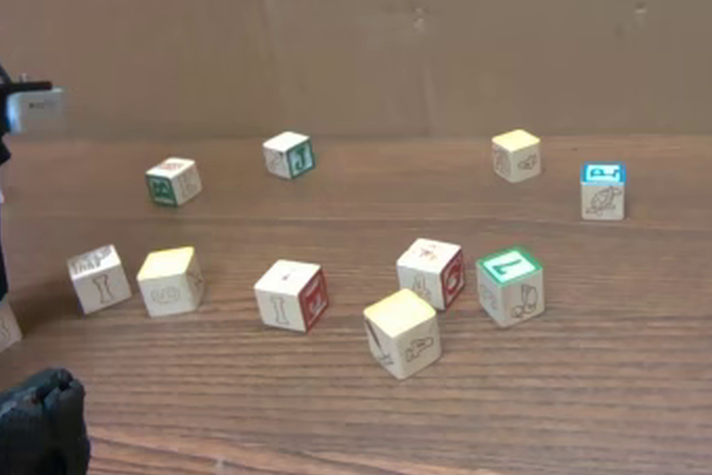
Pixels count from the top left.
Image-space vertical direction needed to move the wooden cube at (401, 317) onto the blue-faced cube at (602, 174): up or down? Answer: up
Is the width of the wooden cube at (401, 317) small enough for fingers that open to 2 centimeters? Return a boolean. Answer: false
If the blue-faced cube at (602, 174) were slid to the pale cube at (168, 273), which way would it move in the image, down or up? Answer: down
